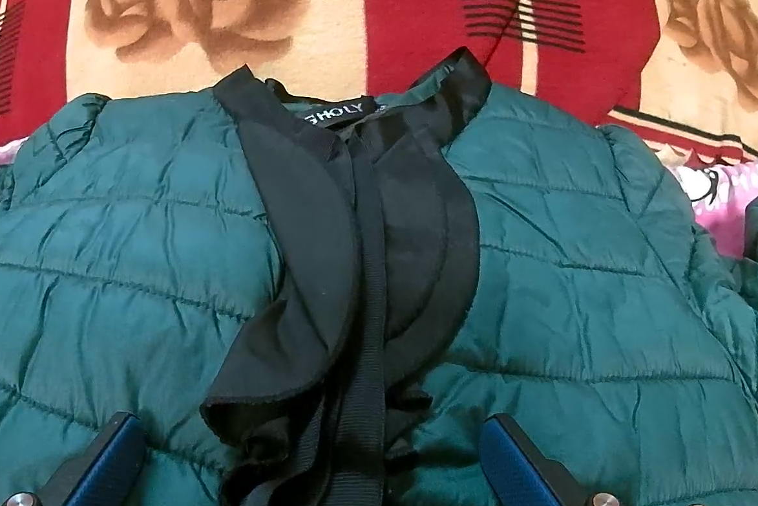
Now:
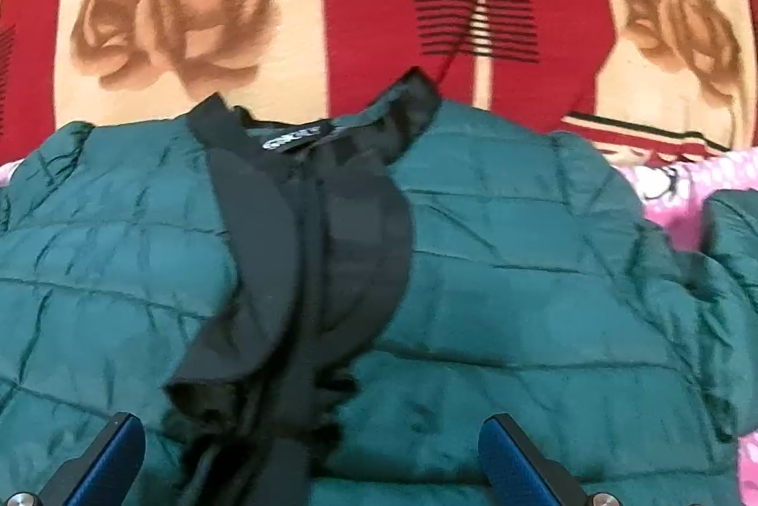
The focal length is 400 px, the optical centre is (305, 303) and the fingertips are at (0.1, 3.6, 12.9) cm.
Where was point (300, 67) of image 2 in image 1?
[337, 42]
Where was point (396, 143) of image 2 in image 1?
[449, 125]
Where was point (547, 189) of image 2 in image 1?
[604, 184]
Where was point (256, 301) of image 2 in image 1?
[308, 298]
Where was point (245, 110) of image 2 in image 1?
[278, 83]
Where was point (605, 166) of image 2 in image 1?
[657, 163]
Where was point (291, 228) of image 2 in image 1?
[342, 212]
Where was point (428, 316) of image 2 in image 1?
[498, 320]
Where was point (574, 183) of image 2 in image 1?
[629, 179]
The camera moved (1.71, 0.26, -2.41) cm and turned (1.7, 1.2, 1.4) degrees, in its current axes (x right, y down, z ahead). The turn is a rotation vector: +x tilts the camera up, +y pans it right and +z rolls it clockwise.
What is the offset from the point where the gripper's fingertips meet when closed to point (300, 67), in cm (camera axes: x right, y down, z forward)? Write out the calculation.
Match in image 1: (337, 42)
Lens distortion: too large to triangulate
Depth: about 26.8 cm
Right of the camera: about -0.4 cm
Down from the camera: about -18.0 cm
From the fingertips = (right, down, depth) - fingertips = (-0.4, -18.0, 26.8) - (0.1, 3.6, 12.9) = (-0.5, -21.6, 13.9) cm
Between the fingers? no
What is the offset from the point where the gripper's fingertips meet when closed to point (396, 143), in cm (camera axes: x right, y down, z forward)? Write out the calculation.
Match in image 1: (449, 125)
Lens distortion: too large to triangulate
Depth: about 22.1 cm
Right of the camera: about 5.4 cm
Down from the camera: about -9.5 cm
From the fingertips = (right, down, depth) - fingertips = (5.4, -9.5, 22.1) - (0.1, 3.6, 12.9) = (5.3, -13.1, 9.2) cm
Between the fingers? no
